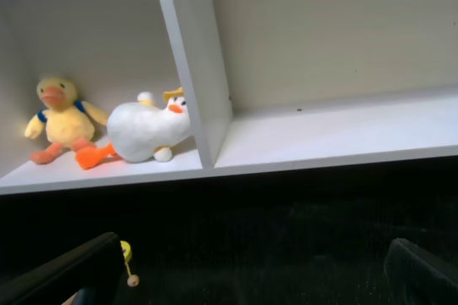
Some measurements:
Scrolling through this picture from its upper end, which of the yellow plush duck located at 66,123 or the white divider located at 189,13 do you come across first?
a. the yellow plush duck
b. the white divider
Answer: b. the white divider
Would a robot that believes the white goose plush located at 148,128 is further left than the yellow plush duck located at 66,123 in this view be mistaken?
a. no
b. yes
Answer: b. yes
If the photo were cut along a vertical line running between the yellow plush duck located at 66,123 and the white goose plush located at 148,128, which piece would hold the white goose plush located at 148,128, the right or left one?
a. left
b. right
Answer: b. right
